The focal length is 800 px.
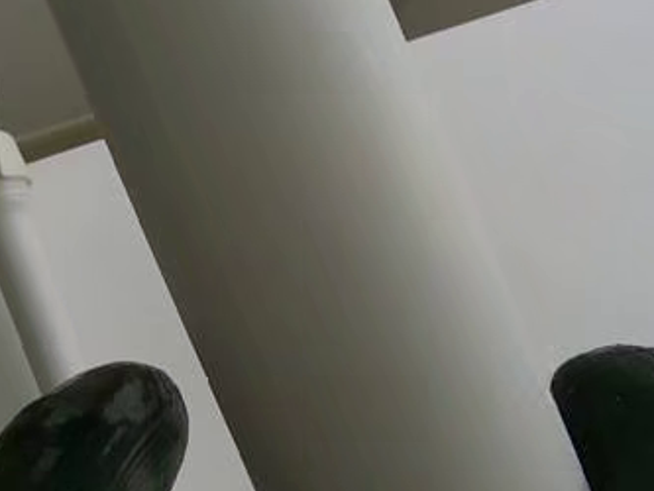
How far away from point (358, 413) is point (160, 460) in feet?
0.088

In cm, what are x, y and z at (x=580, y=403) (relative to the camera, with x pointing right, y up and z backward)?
(2.7, -1.7, -8.6)

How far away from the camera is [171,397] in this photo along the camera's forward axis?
0.091m

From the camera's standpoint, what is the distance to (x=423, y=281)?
0.072m

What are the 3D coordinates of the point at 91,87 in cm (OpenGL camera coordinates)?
(-2.3, 1.6, -7.9)

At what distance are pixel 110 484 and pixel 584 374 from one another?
5.2 centimetres

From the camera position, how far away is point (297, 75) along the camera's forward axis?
71 millimetres

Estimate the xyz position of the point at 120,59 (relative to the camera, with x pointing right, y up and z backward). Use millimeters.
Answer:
(-19, 17, -75)

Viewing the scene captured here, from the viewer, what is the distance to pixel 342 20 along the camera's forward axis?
75 millimetres

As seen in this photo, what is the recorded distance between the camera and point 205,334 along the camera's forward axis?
7.4 centimetres

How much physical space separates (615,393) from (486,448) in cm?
2.0

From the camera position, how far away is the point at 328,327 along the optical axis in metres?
0.070

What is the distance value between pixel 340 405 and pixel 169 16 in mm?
38

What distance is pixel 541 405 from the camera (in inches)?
2.98

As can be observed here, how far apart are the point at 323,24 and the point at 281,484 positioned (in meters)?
0.042

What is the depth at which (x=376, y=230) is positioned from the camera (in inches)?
2.80

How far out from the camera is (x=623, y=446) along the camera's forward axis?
78mm
